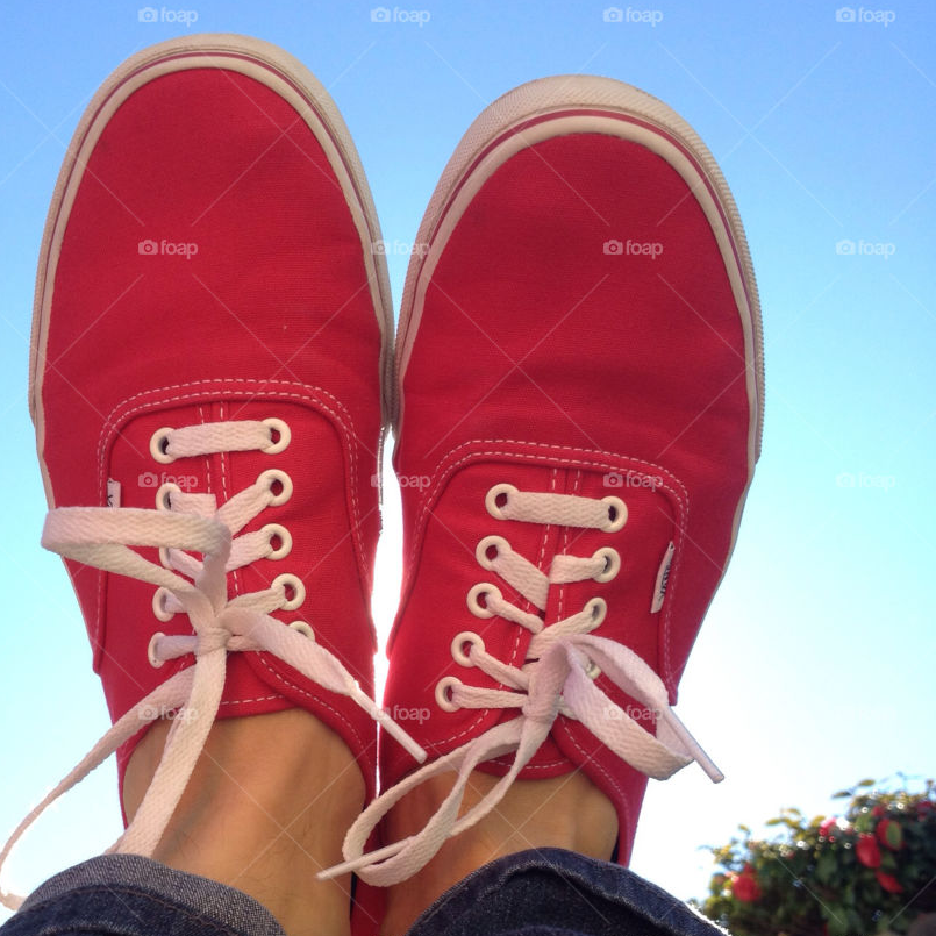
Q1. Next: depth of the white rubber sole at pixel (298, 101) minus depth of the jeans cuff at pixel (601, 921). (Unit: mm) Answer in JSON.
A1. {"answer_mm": 123}

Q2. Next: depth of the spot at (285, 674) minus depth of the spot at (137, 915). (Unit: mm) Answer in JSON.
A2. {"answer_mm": 95}

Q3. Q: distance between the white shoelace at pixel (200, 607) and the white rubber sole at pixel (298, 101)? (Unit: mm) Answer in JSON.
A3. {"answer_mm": 154}

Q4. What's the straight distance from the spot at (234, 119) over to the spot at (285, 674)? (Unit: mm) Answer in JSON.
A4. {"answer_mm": 162}

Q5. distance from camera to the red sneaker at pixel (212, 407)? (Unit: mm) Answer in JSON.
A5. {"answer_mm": 376}

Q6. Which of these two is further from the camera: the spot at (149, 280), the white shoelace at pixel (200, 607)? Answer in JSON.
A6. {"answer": "spot at (149, 280)"}

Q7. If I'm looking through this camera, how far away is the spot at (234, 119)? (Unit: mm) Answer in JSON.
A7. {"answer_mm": 379}

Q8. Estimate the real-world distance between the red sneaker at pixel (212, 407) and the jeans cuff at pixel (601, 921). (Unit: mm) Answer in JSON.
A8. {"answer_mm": 190}

